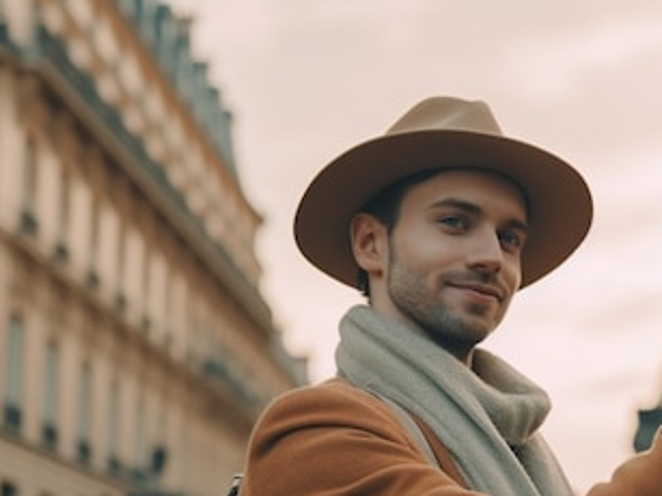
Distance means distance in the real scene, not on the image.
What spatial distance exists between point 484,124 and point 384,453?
64 centimetres

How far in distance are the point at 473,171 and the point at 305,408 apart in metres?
0.53

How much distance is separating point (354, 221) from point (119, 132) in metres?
35.3

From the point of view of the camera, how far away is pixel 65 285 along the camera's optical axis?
34.7m

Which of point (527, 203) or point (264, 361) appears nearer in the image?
point (527, 203)

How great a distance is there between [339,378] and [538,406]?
334 mm

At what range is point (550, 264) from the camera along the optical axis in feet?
9.78

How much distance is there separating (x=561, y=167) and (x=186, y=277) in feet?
145

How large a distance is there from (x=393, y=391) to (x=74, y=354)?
3375cm

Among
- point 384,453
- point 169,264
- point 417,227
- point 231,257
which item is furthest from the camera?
point 231,257

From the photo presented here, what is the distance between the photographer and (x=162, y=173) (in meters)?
42.2

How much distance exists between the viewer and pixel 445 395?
2.41m

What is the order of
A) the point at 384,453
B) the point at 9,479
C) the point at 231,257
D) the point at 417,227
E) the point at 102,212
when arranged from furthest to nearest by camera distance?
the point at 231,257
the point at 102,212
the point at 9,479
the point at 417,227
the point at 384,453

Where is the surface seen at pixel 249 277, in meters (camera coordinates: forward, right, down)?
(58.82, -2.88, 1.03)

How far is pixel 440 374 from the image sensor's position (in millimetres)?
2407

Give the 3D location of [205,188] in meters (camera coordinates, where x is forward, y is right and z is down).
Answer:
(51.56, -3.84, -1.82)

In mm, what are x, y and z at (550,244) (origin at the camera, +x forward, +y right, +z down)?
(2931, 389, -6)

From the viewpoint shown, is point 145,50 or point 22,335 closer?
point 22,335

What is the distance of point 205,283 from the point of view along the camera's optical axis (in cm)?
4932

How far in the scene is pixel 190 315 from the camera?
4784 centimetres

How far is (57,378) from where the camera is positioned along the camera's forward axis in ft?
114

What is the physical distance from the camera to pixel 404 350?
2.44 metres

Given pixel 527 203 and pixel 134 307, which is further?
pixel 134 307
